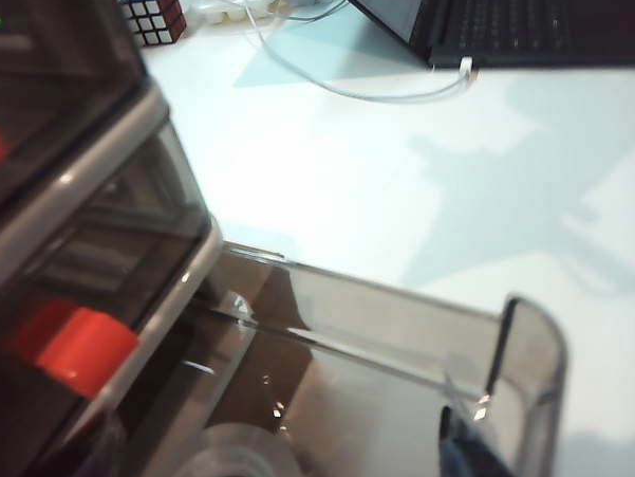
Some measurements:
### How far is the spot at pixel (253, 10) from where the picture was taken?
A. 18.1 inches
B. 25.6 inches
B

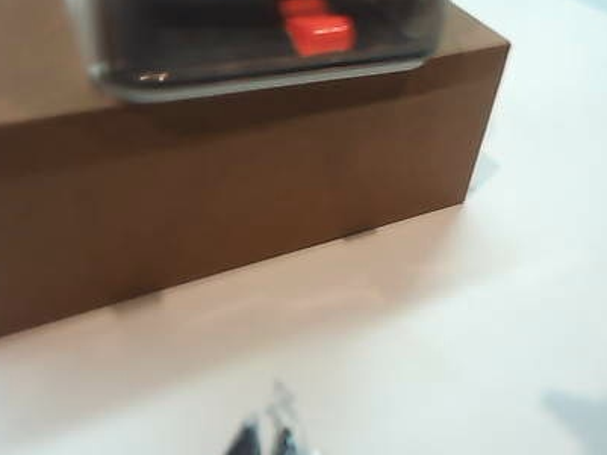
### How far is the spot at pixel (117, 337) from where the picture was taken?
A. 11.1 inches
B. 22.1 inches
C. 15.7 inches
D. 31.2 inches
A

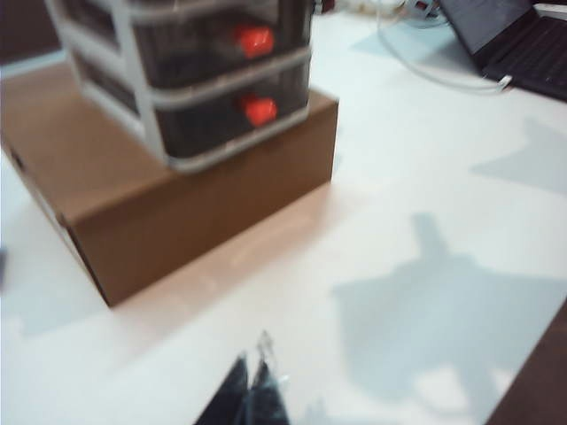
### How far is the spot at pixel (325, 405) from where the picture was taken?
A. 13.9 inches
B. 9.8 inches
B

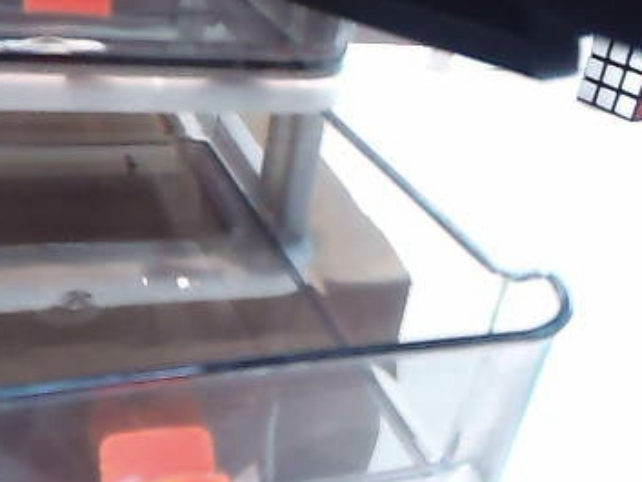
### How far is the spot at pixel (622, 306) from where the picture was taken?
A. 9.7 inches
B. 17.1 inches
B

